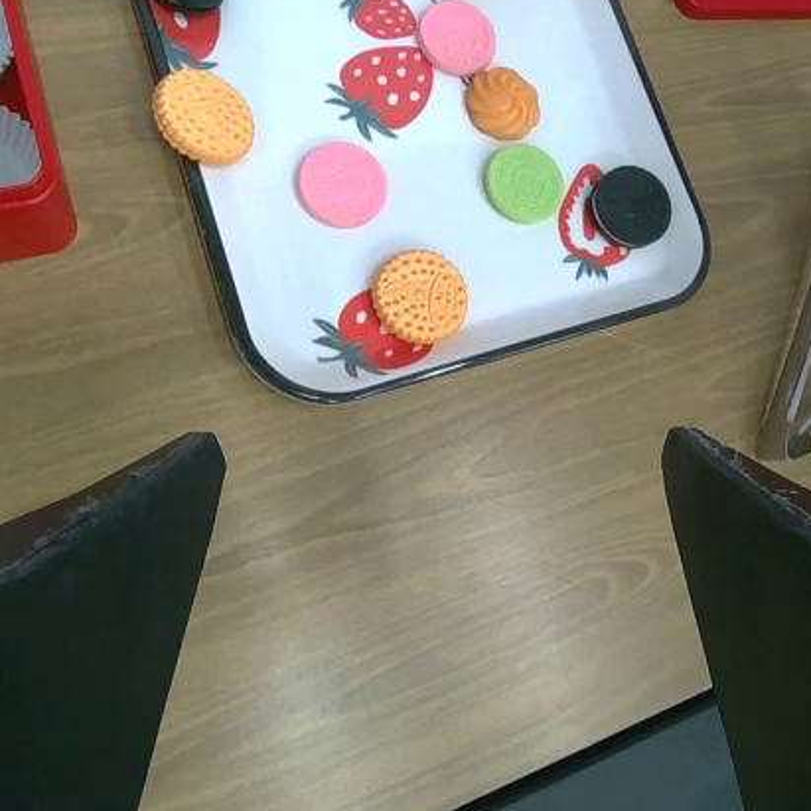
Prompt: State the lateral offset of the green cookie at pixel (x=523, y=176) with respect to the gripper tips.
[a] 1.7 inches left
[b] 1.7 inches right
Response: b

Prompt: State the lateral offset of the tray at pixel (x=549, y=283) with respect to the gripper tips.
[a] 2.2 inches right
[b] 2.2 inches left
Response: a

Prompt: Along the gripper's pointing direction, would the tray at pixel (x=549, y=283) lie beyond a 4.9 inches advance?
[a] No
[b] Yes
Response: b

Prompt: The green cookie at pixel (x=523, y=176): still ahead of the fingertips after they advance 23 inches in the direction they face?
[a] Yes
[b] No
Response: b

